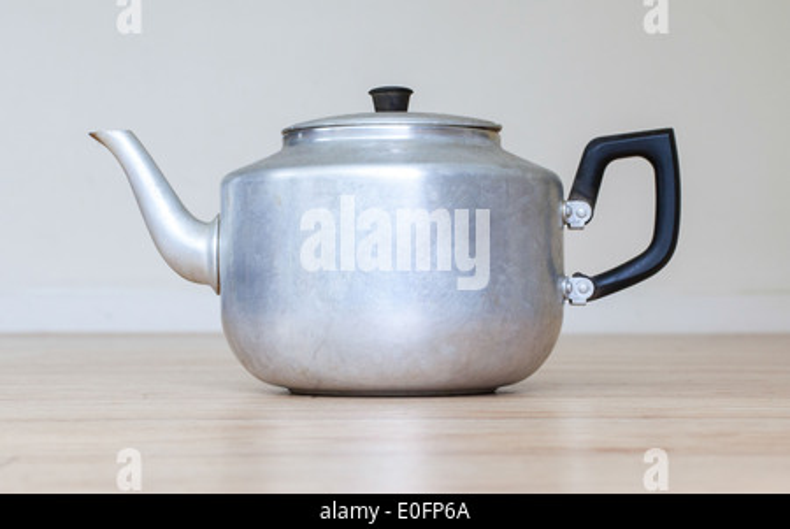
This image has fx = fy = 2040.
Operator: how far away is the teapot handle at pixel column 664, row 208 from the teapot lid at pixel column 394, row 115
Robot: Around 0.149 metres, point to point.
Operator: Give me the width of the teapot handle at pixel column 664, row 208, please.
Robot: About 0.057 metres.
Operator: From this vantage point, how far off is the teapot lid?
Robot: About 1.024 metres from the camera.
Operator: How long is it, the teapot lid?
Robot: Maybe 0.111 metres.
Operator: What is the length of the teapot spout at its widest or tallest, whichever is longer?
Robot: It comes to about 0.103 metres.
